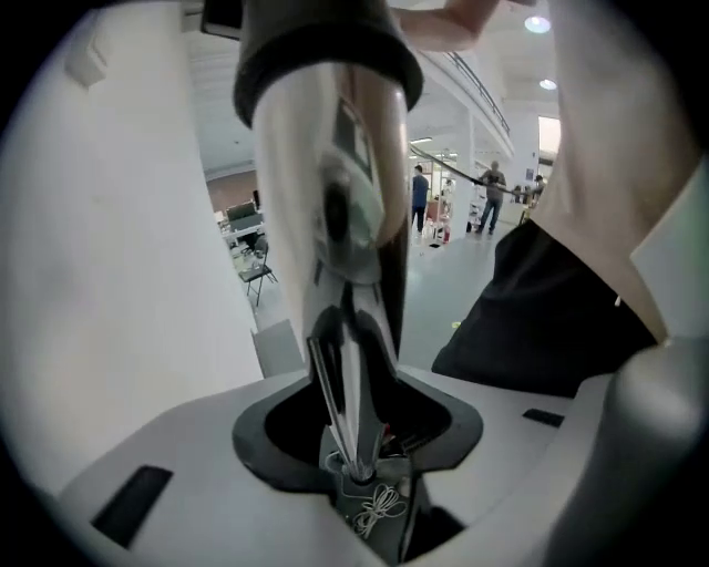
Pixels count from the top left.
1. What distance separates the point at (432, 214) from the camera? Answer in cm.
It's 366.8 centimeters away.
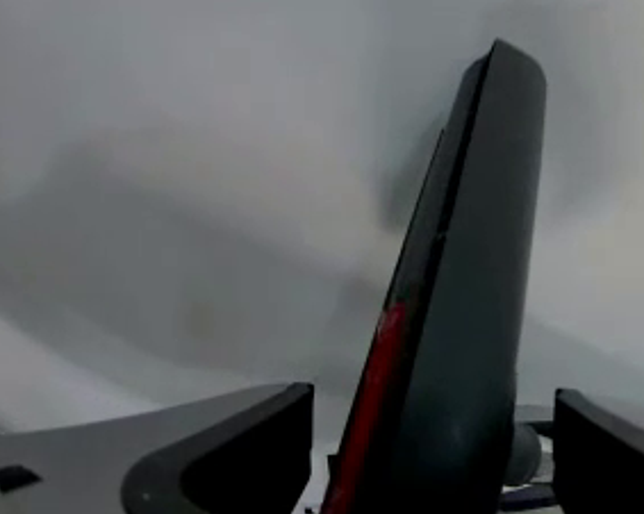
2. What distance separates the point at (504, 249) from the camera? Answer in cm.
It's 9.6 centimeters away.
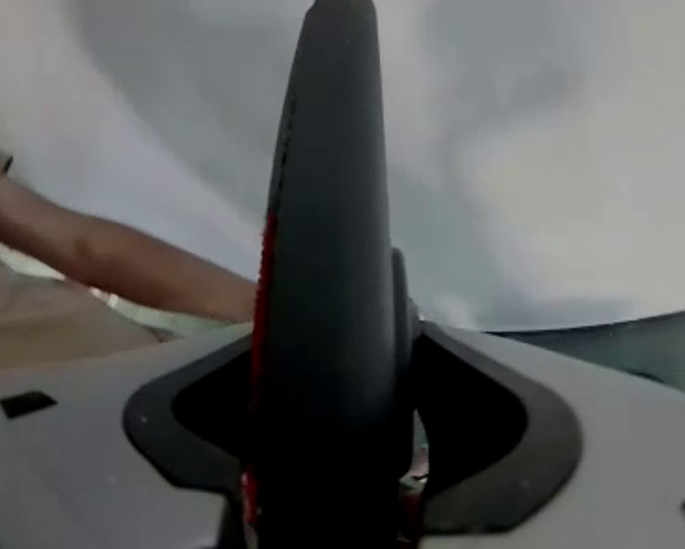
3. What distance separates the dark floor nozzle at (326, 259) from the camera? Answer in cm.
It's 8.8 centimeters away.
